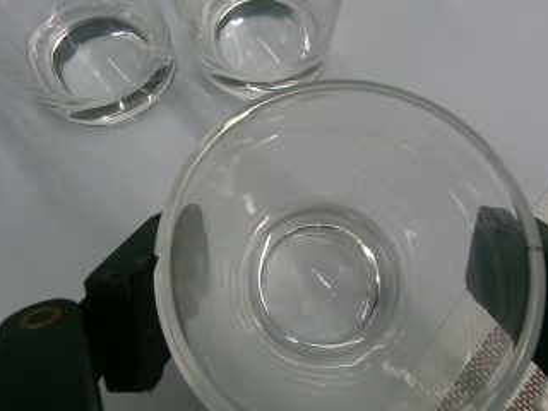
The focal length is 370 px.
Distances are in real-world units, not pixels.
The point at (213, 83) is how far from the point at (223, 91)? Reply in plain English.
The distance from the point at (223, 91) to the point at (213, 83) is 0.6 centimetres.
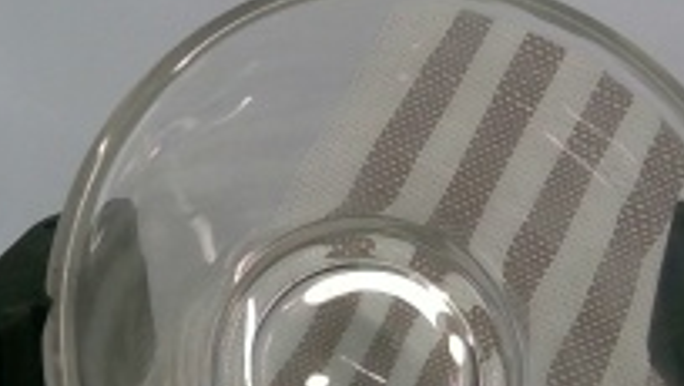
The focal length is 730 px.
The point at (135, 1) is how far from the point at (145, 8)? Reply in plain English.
The distance from the point at (145, 8) to the point at (135, 1) is 0.4 centimetres.
